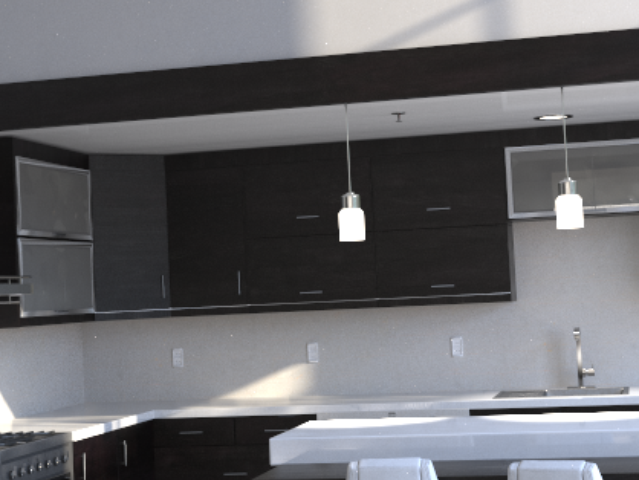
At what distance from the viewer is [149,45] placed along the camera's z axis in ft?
18.1

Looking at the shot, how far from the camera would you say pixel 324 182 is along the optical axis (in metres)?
7.39

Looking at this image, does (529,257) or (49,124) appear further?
(529,257)

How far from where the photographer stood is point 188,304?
7551 mm

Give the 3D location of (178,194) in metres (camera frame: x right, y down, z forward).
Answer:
(-0.79, -0.25, 7.58)

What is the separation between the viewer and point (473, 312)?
7.52 meters

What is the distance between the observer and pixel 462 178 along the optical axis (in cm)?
722

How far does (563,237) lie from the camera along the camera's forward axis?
742cm

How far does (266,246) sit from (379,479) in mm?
3434

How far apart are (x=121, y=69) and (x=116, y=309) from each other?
2161 mm

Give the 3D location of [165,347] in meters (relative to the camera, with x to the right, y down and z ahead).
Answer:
(-0.89, 0.63, 7.92)

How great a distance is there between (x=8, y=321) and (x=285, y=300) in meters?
1.62

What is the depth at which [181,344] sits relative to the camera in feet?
25.9

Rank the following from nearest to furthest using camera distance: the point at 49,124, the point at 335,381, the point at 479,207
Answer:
the point at 49,124 < the point at 479,207 < the point at 335,381

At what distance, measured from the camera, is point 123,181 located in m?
7.47

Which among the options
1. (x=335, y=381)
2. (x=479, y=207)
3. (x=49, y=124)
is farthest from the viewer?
(x=335, y=381)

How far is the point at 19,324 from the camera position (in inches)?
253

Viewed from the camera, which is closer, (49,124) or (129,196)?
(49,124)

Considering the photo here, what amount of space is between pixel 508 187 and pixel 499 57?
6.72ft

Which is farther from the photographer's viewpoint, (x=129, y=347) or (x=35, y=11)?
(x=129, y=347)

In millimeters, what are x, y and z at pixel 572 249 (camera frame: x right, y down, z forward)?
(1385, 53, 7407)

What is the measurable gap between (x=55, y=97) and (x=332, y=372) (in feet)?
9.03

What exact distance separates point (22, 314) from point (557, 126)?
2.92 m
